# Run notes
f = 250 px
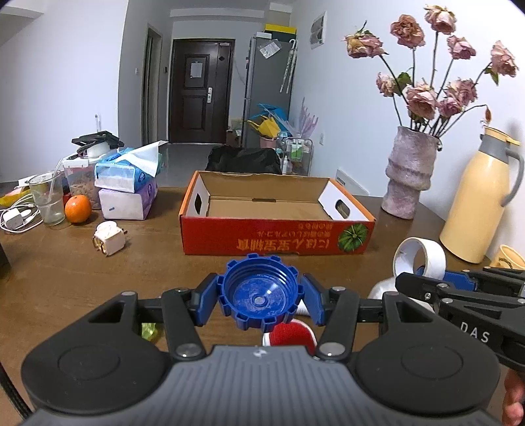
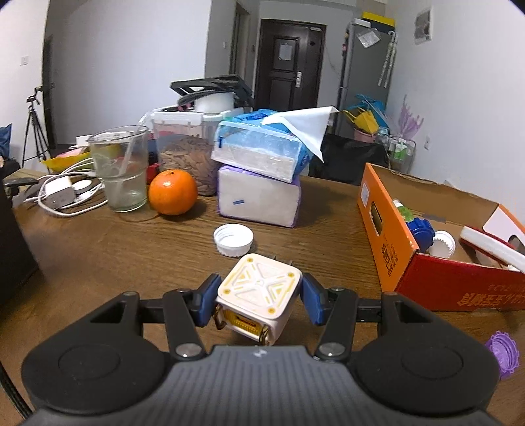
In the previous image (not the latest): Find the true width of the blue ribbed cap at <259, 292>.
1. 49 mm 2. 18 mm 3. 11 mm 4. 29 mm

1

